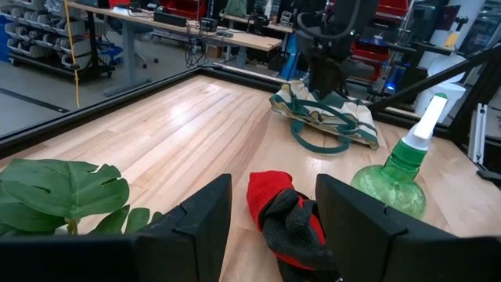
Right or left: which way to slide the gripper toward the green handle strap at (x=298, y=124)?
Horizontally, the green handle strap at (x=298, y=124) is offset from the gripper to the right.
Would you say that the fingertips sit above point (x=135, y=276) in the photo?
Yes.
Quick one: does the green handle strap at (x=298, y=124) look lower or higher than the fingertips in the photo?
The green handle strap at (x=298, y=124) is higher in the photo.
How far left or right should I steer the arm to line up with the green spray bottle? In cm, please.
Relative to the jaws, the side-to-side position of the green spray bottle is 14.3 cm right.
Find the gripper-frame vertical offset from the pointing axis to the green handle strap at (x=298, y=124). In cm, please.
The TCP, moving up or down in the gripper's frame to center on the green handle strap at (x=298, y=124), needs to go 9.0 cm down.
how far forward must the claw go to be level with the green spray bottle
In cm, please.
In the gripper's forward direction, the gap from the tips to the green spray bottle measures 16.3 cm.
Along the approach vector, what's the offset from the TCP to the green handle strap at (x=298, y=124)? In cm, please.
Counting only the direction the gripper points, the green handle strap at (x=298, y=124) is ahead of the jaw tips by 41.9 cm.
